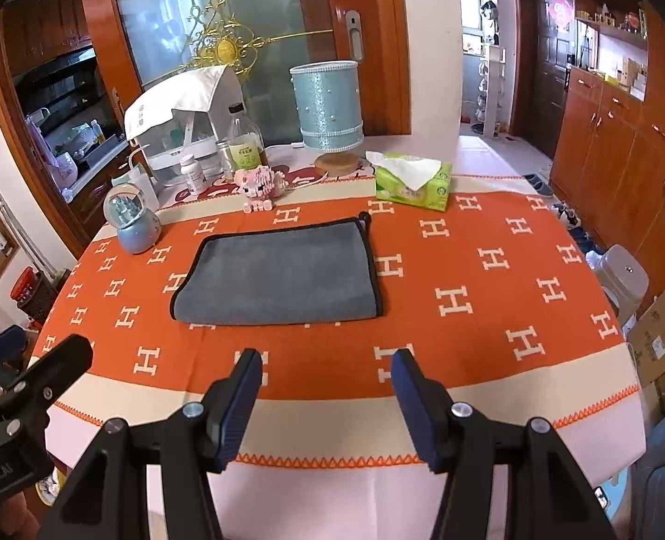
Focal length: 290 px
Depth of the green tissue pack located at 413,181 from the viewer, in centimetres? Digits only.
44.3

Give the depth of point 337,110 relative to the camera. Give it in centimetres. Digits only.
48.7

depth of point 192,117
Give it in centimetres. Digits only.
57.3

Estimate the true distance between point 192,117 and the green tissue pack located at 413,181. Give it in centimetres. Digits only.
55.3

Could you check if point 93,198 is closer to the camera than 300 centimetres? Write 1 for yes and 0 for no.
1

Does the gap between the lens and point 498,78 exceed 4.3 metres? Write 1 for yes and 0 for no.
0

